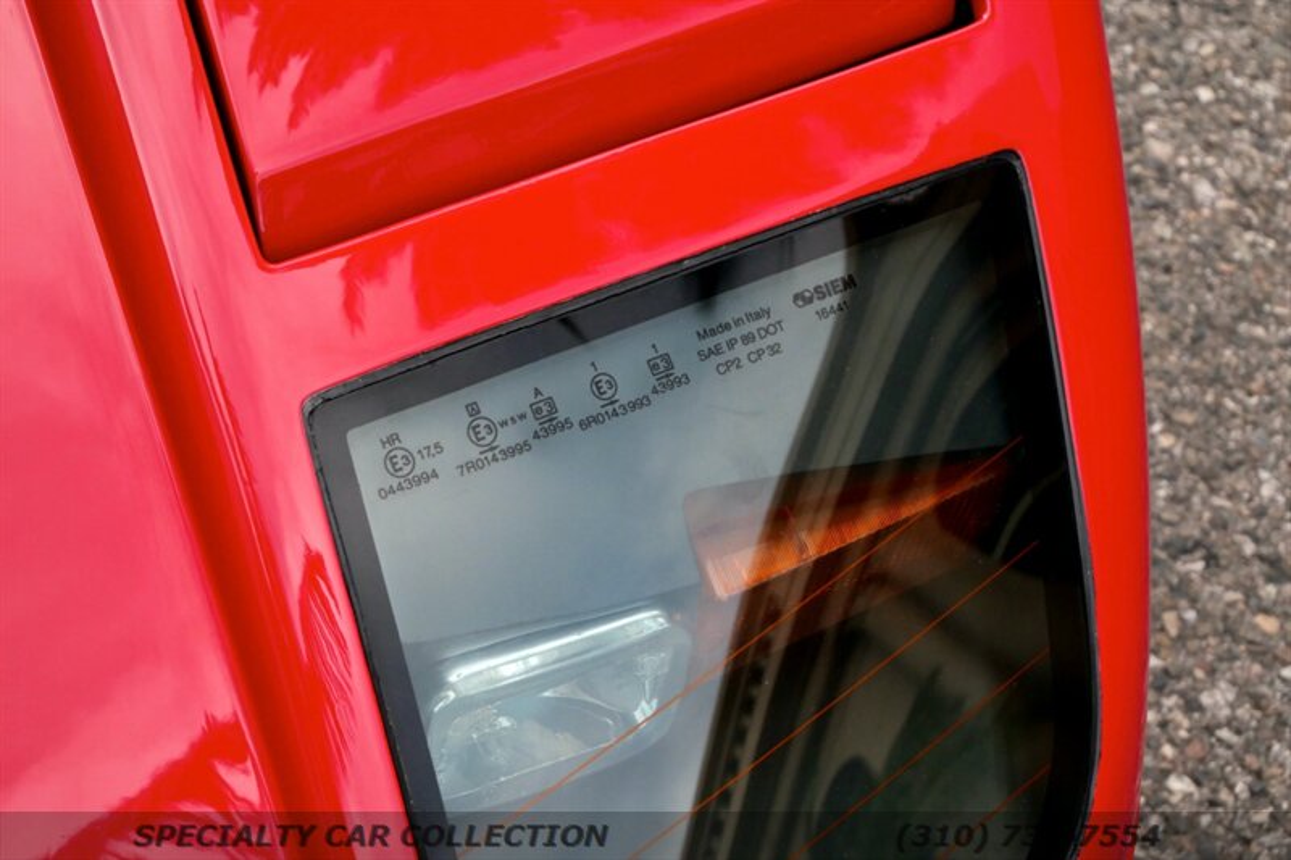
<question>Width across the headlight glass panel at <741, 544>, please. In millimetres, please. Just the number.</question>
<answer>244</answer>
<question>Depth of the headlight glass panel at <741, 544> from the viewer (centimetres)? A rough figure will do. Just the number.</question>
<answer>67</answer>
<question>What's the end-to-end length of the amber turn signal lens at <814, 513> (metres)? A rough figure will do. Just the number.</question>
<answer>0.11</answer>
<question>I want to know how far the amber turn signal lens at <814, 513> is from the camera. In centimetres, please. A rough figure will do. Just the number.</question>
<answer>68</answer>
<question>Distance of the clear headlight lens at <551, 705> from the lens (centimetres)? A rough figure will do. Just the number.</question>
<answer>67</answer>
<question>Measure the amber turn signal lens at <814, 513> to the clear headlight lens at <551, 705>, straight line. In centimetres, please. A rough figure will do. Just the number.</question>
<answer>11</answer>
